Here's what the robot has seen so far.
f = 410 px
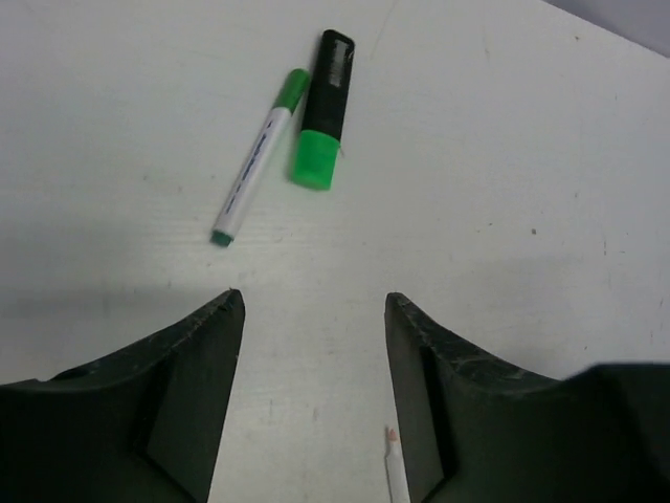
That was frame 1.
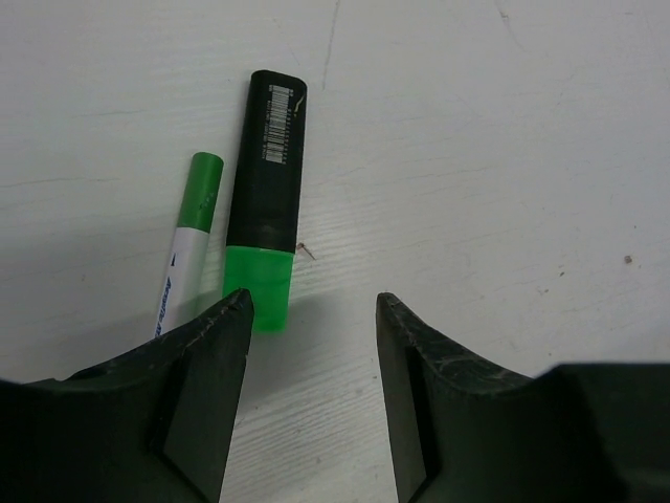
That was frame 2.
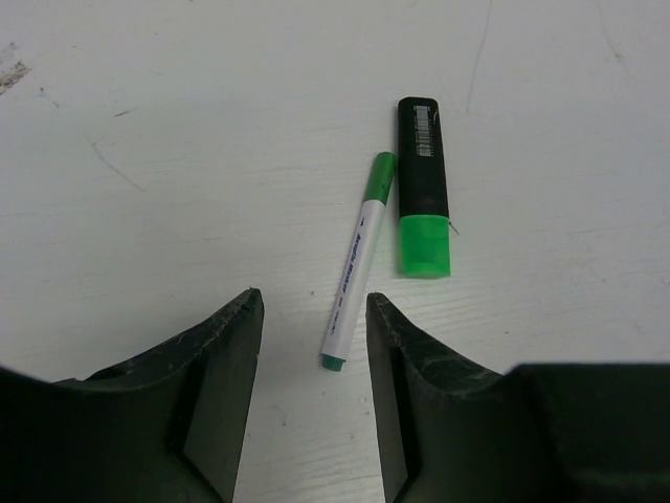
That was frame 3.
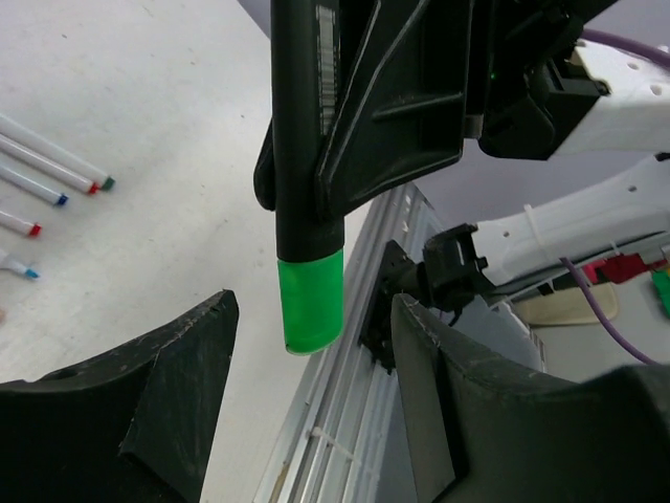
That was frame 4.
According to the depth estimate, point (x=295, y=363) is 41.0 centimeters from the camera.
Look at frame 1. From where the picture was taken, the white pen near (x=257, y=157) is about 25.3 centimeters away.
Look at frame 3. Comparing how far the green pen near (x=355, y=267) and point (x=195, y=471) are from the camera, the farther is the green pen near (x=355, y=267).
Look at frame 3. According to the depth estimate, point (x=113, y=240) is 21.6 centimeters from the camera.
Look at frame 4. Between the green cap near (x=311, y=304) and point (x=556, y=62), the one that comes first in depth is the green cap near (x=311, y=304).
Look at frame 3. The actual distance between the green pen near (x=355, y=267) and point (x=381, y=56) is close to 13.6 centimeters.
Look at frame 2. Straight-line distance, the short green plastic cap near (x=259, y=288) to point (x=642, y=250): 24.3 centimeters.
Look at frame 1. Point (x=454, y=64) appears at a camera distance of 33.3 centimeters.
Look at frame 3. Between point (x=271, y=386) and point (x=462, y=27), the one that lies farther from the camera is point (x=462, y=27).
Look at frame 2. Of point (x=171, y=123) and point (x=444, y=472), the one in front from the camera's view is point (x=444, y=472).
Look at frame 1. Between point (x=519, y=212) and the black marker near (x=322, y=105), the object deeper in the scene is point (x=519, y=212).
